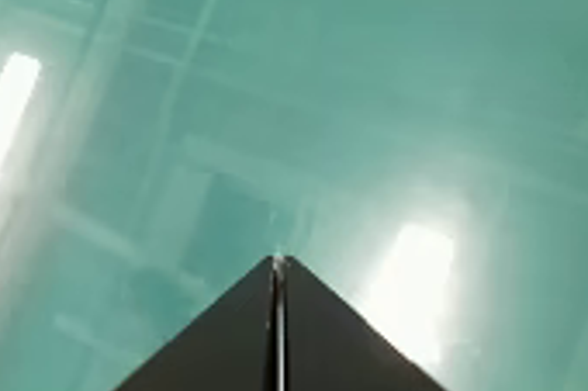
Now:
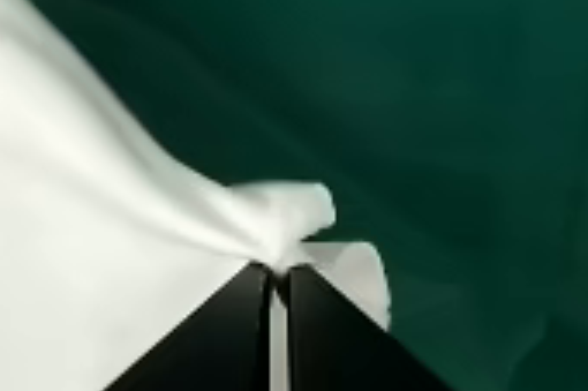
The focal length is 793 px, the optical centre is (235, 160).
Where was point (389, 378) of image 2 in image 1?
on the gripper
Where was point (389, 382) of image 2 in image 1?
on the gripper
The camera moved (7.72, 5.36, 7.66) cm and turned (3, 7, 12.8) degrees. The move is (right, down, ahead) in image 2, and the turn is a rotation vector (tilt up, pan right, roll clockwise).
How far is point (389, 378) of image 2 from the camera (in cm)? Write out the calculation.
Same point in image 1: it moves with the camera, so can't triangulate
Depth by eye ≈ 11.2 cm
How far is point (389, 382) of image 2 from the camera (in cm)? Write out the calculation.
Same point in image 1: it moves with the camera, so can't triangulate
Depth by eye ≈ 11.1 cm
